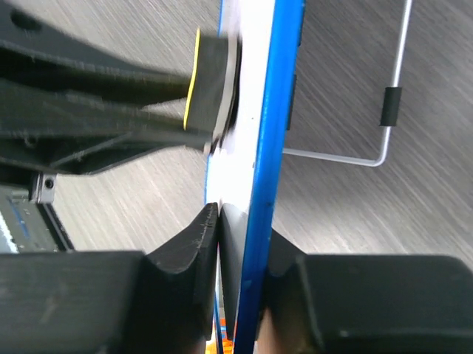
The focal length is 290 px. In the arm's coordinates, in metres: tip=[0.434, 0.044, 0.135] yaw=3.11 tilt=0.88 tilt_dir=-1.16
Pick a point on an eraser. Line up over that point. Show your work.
Eraser: pixel (203, 88)
Spot straight below the gripper: (297, 184)
Error right in the image ~ 0.006 m (measured in the arm's xy plane; from this camera angle, the point appears left of the landing spot)
Error up in the image ~ 0.055 m
Image right, in the arm's axes = (cos(yaw), sin(yaw)) = (cos(3.11), sin(3.11)) = (-1.000, 0.032)
Image up, in the arm's axes = (-sin(yaw), cos(yaw)) = (-0.032, -1.000)
Move = error right * image right + error up * image up = 0.006 * (-1.000, 0.032) + 0.055 * (-0.032, -1.000) = (-0.008, -0.055) m
Goal = tip + move = (0.434, 0.044) + (-0.008, -0.055) = (0.426, -0.011) m
Length of the move = sqrt((-0.008)**2 + (-0.055)**2) = 0.056 m
Lined up to begin with (within 0.02 m)? 0.056 >= 0.02, so no
